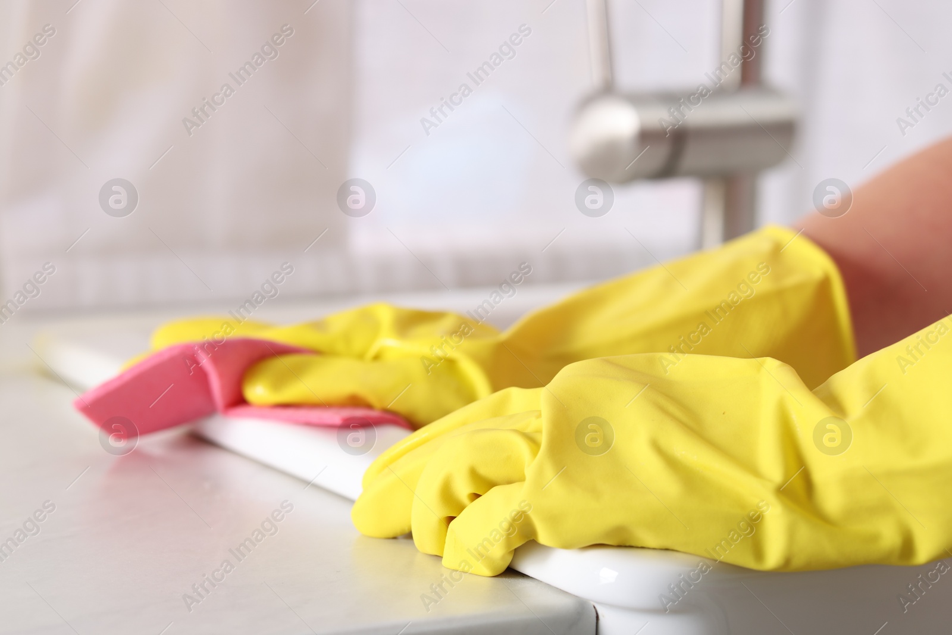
quick check: point column 945, row 393 or point column 926, row 228 closer to cam?
Answer: Point column 945, row 393
What's the depth of the pink cleaning rag in this frame?
Answer: 588 mm
What depth does the camera see the yellow rubber glove at pixel column 563, row 332 at?
Answer: 603 mm
distance from camera to point column 295, row 453?
Answer: 544 mm
what depth is point column 763, row 468 at
Answer: 427 mm
Now find how far the yellow rubber glove at pixel column 563, row 332 is from the pink cleaning rag at pixel column 204, row 390.
Answer: 147 mm
Tell me how far it is between point column 295, row 453 and point column 763, row 468.
Answer: 190 mm
